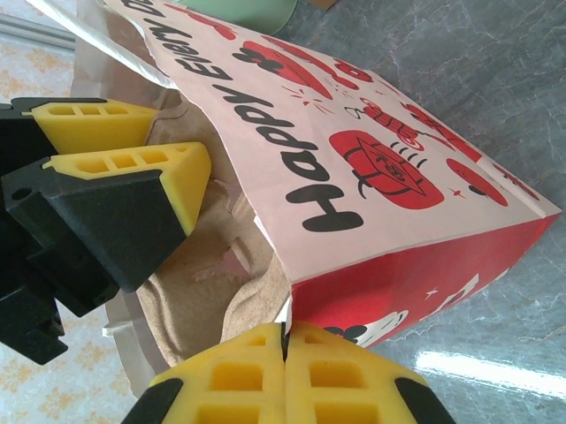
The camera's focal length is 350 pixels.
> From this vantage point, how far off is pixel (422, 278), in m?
Around 0.129 metres.
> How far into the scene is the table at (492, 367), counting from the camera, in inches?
Around 11.0 inches.
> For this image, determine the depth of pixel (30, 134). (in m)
Around 0.149 metres.
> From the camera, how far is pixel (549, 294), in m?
Around 0.249 metres.
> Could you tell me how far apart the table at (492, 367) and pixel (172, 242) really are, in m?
Around 0.278 metres.
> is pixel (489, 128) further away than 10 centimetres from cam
Yes.
